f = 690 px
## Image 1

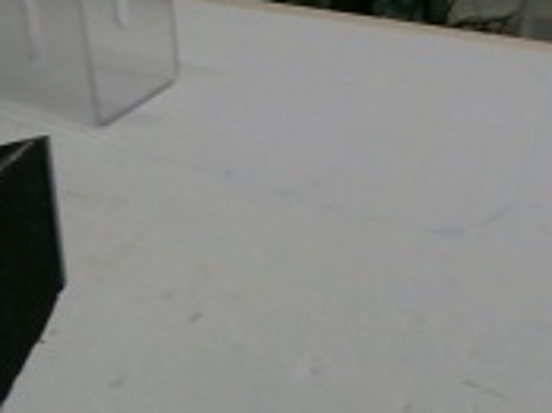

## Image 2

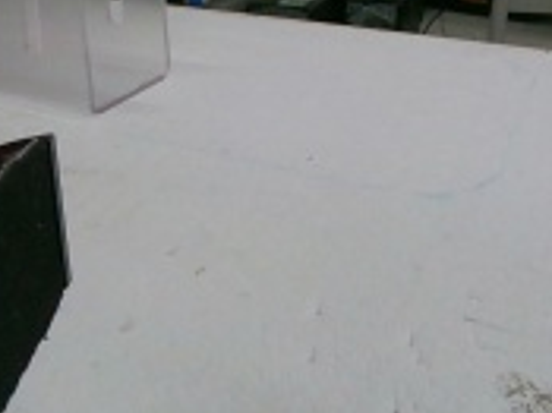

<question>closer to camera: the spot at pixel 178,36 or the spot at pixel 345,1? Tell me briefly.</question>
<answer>Should be the spot at pixel 178,36.</answer>
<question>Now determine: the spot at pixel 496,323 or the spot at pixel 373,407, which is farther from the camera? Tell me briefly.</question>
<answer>The spot at pixel 496,323, I'd say.</answer>
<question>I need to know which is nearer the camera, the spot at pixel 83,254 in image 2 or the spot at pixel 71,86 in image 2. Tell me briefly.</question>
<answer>The spot at pixel 83,254 in image 2.</answer>
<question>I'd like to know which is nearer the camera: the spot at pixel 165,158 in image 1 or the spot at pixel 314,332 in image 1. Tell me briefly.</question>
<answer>The spot at pixel 314,332 in image 1 is closer to the camera.</answer>
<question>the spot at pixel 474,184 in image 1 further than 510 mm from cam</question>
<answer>No.</answer>
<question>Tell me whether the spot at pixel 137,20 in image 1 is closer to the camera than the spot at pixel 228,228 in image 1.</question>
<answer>No.</answer>
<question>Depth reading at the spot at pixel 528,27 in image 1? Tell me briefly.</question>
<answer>About 1809 mm from the camera.</answer>
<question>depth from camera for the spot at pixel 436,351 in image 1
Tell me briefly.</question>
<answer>The depth is 208 mm.</answer>
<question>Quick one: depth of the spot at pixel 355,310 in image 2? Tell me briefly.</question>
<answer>208 mm from the camera.</answer>
